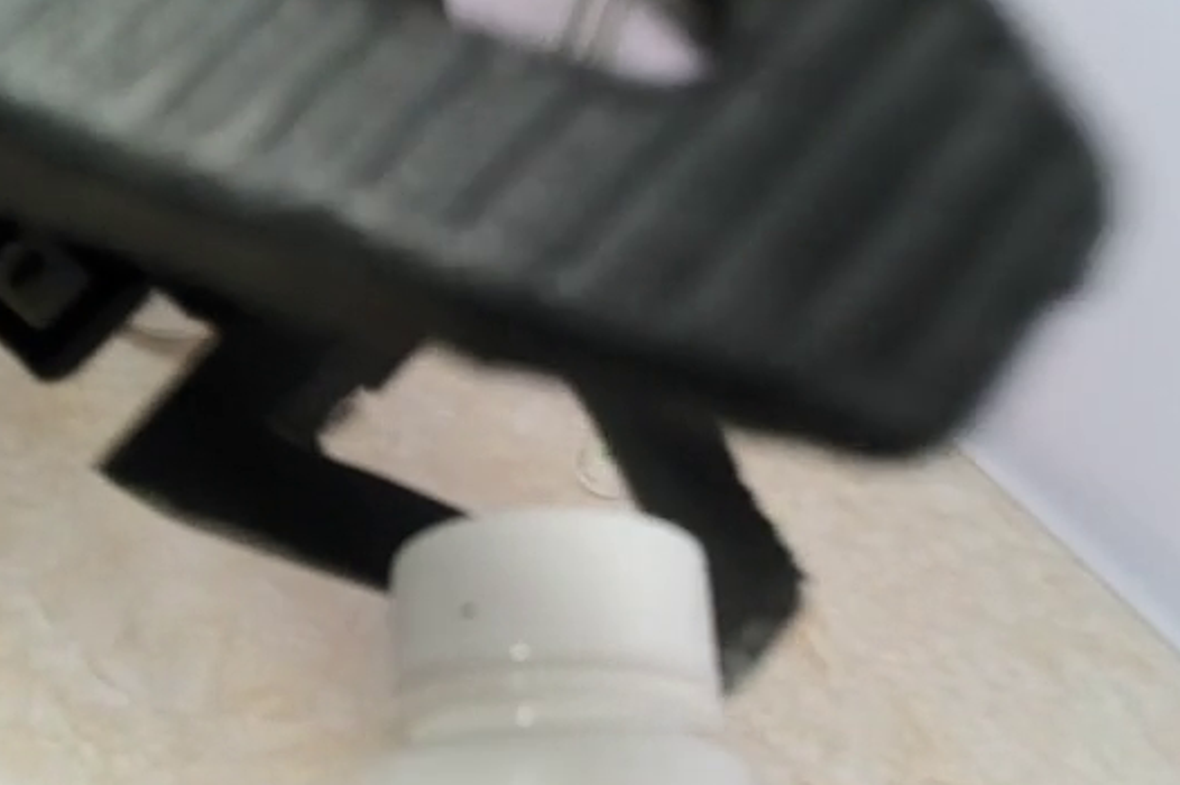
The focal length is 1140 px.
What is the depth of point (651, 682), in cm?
8.2
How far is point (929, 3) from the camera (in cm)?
4.1
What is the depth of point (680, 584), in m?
0.090
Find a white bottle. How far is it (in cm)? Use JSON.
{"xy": [557, 671], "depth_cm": 8.1}
